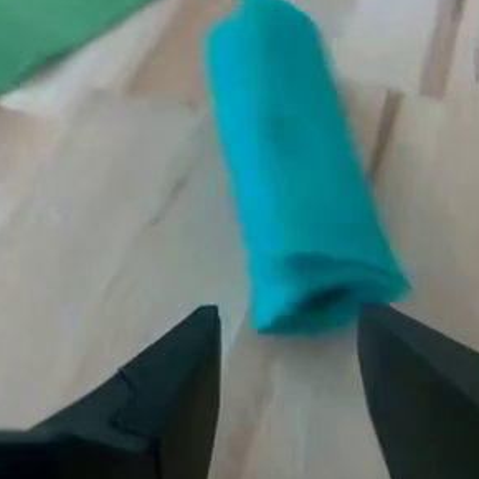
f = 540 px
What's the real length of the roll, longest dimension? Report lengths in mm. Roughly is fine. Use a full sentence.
Lengthwise, the roll comes in at around 108 mm.
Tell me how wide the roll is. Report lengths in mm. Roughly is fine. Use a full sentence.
A gripper closing on the roll needs an opening of about 39 mm.
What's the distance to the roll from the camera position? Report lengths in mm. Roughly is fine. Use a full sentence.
From the viewpoint of this photo, the roll is 137 mm away.
